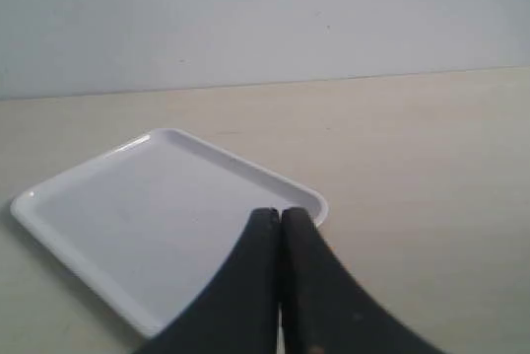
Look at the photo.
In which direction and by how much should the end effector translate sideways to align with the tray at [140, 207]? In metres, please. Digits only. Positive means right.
-0.128

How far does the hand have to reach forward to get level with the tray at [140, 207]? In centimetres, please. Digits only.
30.6

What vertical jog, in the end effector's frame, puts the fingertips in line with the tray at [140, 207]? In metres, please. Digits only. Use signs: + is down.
0.178

